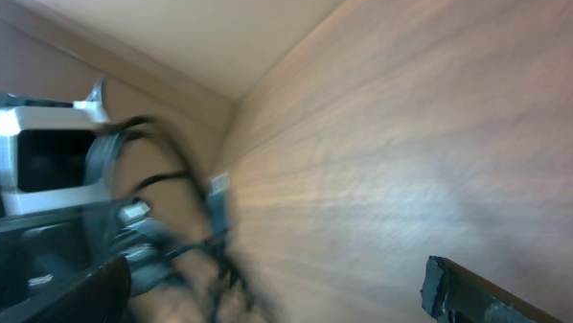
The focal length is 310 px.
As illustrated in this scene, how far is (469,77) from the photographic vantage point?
0.801 ft

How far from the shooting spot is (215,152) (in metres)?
0.96

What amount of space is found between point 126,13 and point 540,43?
2.753ft

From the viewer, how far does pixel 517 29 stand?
224 millimetres

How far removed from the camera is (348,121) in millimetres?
374

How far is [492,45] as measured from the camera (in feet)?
0.78

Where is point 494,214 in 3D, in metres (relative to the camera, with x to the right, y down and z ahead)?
(0.126, 0.032, 0.189)

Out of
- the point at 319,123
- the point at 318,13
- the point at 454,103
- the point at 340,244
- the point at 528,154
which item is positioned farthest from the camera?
the point at 318,13

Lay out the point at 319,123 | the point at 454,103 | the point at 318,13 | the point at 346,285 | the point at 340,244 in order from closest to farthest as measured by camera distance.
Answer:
the point at 454,103, the point at 346,285, the point at 340,244, the point at 319,123, the point at 318,13

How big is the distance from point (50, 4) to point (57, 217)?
3.018 ft

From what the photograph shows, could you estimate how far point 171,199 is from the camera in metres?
0.89

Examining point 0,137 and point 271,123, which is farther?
point 271,123

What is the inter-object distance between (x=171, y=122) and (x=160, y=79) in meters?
0.14

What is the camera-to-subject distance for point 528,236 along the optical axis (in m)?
0.17

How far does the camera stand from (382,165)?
11.46 inches

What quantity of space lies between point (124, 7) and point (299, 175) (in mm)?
644

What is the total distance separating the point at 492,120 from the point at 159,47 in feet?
2.80

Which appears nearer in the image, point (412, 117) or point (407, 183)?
point (407, 183)

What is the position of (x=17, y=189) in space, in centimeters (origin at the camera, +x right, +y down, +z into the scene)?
(-14.3, 1.5, 16.1)

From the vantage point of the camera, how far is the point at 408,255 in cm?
22.9

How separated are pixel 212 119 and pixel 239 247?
0.56 metres

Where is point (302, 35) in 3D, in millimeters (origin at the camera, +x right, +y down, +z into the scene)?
(34, -267, 657)

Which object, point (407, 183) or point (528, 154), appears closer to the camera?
point (528, 154)
